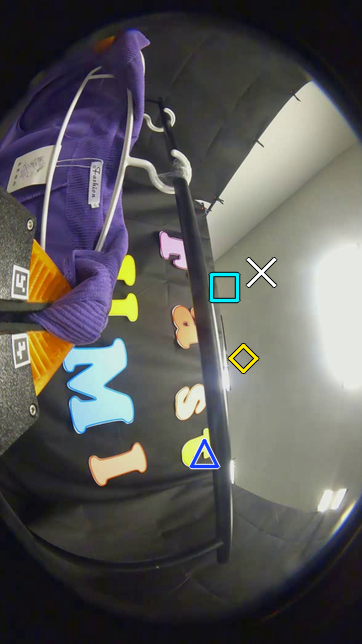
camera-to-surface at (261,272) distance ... 2.3 meters
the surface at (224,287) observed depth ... 2.9 meters
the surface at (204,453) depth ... 1.0 meters
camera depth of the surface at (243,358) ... 2.6 meters
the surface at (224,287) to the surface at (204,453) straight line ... 2.4 meters
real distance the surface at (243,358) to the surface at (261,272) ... 1.2 meters
